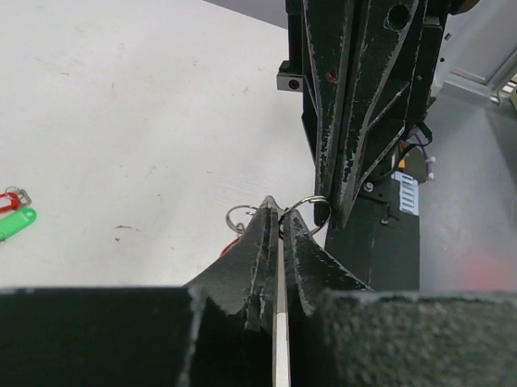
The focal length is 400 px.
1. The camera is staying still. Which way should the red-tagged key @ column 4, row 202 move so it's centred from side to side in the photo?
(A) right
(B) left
(A) right
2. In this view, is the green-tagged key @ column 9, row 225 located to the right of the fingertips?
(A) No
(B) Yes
(A) No
